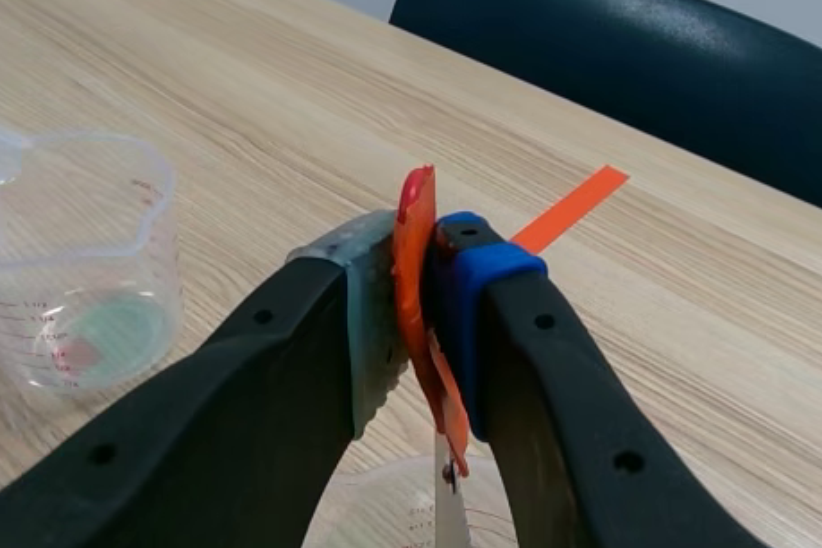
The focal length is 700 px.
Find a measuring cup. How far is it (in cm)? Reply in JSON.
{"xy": [47, 231], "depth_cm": 33.6}
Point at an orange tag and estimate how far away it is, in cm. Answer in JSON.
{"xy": [405, 273], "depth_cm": 11.0}
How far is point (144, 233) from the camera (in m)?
0.274
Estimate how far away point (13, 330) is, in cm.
27.0
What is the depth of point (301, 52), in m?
0.591
